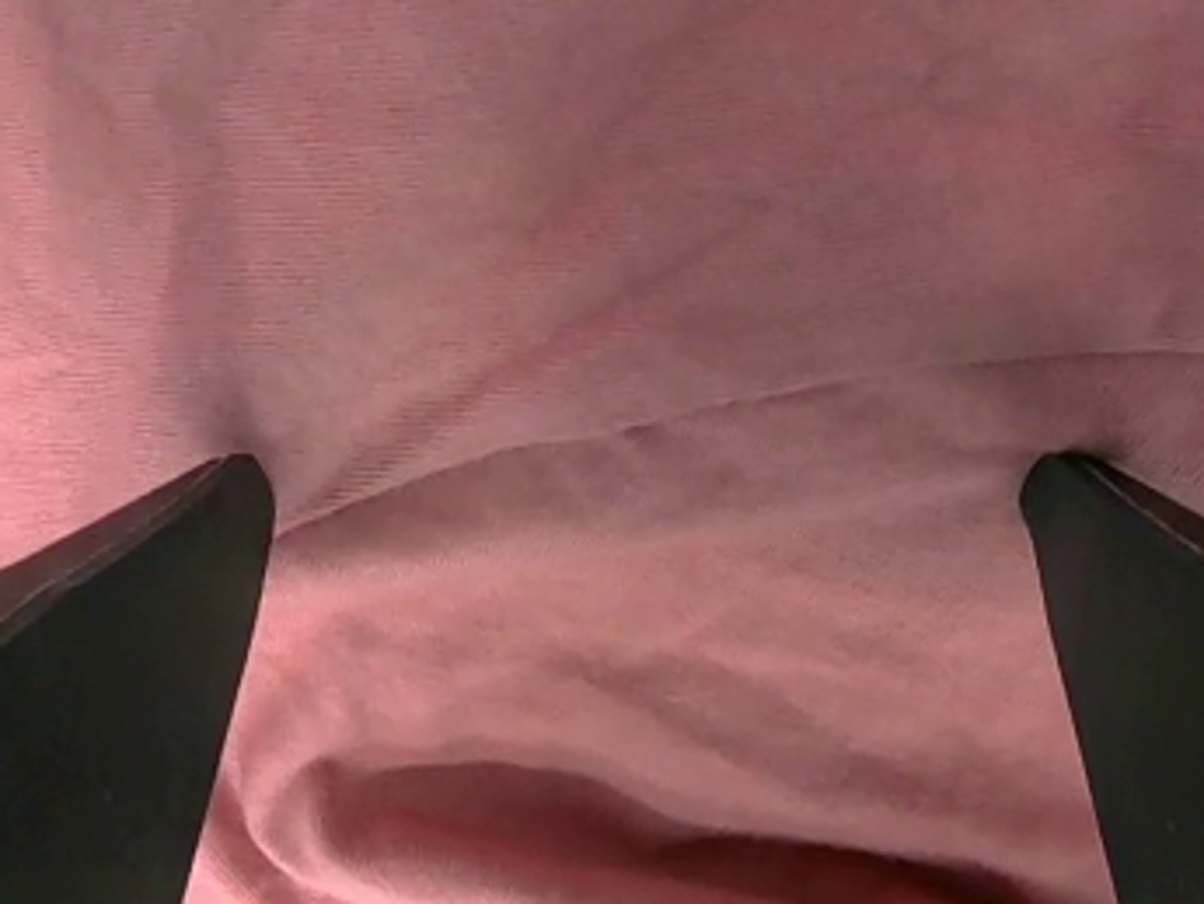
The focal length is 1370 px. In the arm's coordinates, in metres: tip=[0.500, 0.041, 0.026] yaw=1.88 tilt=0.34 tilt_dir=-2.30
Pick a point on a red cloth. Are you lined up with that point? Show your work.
Red cloth: at (647, 33)
Going straight down, the gripper lands at: (645, 486)
Offset right in the image ≈ 0.001 m
Offset up in the image ≈ 0.053 m
Image right, in the arm's axes = (cos(yaw), sin(yaw)) = (cos(1.88), sin(1.88)) = (-0.304, 0.953)
Image up, in the arm's axes = (-sin(yaw), cos(yaw)) = (-0.953, -0.304)
Move = offset right × image right + offset up × image up = 0.001 × (-0.304, 0.953) + 0.053 × (-0.953, -0.304) = (-0.051, -0.015) m
Goal = tip + move = (0.500, 0.041) + (-0.051, -0.015) = (0.449, 0.026) m
Length of the move = √((-0.051)² + (-0.015)²) = 0.053 m
Lined up (within 0.02 m)? 0.053 ≥ 0.02, so no
